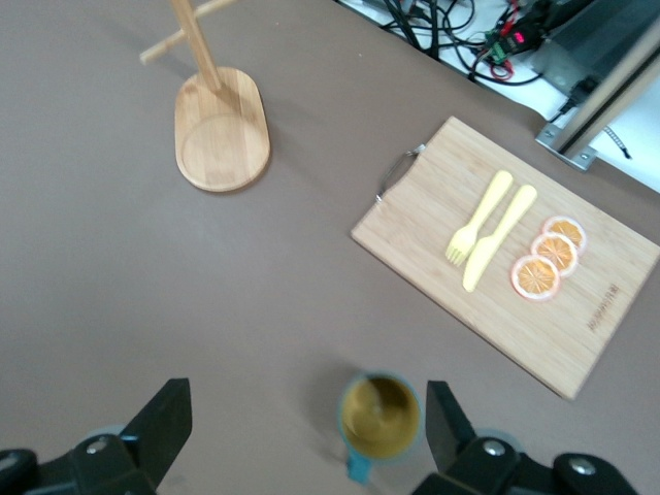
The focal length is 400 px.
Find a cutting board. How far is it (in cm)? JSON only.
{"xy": [555, 337], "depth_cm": 47.9}
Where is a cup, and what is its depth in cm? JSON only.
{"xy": [378, 415], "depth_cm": 43.2}
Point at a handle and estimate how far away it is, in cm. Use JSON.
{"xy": [502, 179], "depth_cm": 54.0}
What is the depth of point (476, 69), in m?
0.638
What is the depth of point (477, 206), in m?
0.535
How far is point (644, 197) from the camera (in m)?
0.552
